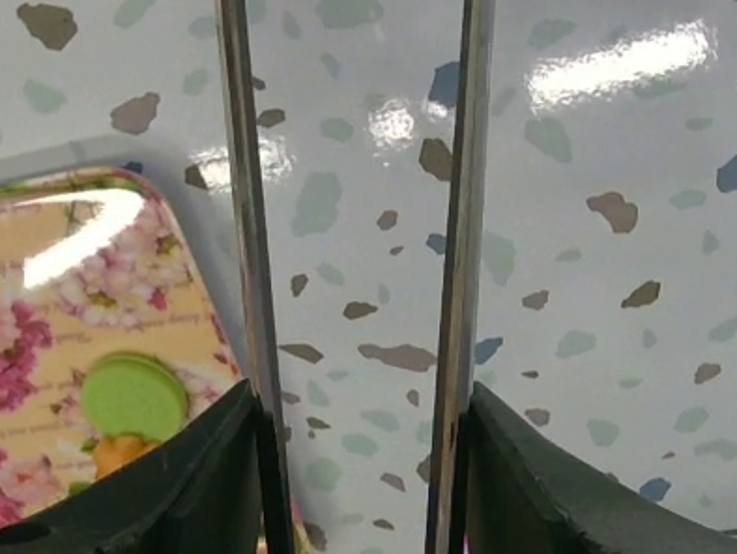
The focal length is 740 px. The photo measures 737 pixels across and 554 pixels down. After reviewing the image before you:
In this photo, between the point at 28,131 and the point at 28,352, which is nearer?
the point at 28,131

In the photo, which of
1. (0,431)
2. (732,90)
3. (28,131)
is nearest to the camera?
(732,90)

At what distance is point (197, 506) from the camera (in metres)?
0.085

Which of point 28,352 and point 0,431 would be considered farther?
point 0,431

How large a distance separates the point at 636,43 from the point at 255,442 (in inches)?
6.91

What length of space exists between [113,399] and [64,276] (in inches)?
2.17

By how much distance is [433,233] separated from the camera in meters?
0.266

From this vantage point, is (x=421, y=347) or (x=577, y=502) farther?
(x=421, y=347)

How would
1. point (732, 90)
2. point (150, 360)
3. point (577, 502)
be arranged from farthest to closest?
point (150, 360) > point (732, 90) > point (577, 502)

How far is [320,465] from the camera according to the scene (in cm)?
32.7

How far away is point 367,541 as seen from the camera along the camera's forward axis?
1.143ft

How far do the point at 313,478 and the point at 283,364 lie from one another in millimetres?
64

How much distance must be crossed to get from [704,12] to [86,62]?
197 mm

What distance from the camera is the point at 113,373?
298 millimetres

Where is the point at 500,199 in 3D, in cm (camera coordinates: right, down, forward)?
(4.6, -2.7, 25.8)

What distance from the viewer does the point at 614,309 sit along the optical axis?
27.4 centimetres

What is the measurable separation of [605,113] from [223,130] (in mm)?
127

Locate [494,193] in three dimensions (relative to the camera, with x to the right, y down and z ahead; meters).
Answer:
(0.044, -0.029, 0.257)

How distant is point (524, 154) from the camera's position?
0.249 m

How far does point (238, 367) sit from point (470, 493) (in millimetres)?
184

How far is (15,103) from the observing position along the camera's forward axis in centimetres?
25.9

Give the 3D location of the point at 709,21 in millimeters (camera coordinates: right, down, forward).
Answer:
(103, -77, 224)

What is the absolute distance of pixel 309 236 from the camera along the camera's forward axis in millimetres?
272
